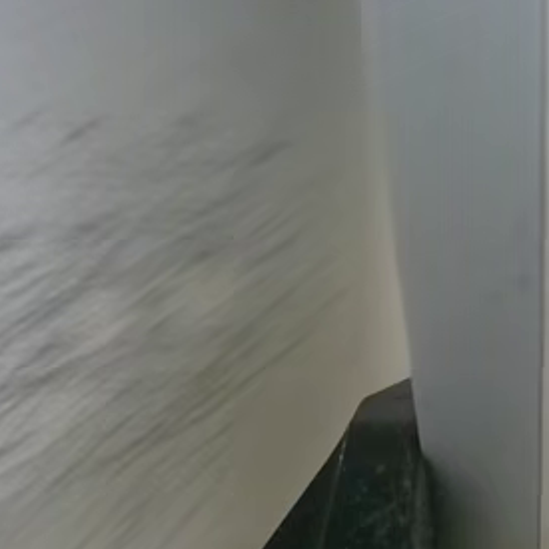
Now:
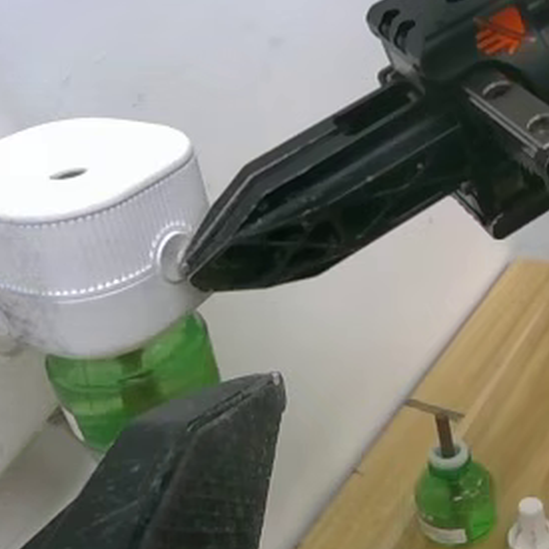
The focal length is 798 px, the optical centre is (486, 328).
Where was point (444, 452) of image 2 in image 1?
out of view
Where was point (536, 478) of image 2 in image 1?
out of view
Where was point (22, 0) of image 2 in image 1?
out of view
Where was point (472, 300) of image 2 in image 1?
out of view
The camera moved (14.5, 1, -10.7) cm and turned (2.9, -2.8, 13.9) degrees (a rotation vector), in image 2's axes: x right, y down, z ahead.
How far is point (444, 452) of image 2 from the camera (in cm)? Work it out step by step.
Same point in image 1: out of view, so can't triangulate
Depth: about 41.2 cm
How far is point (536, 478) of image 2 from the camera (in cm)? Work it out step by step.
Same point in image 1: out of view, so can't triangulate
Depth: about 46.4 cm
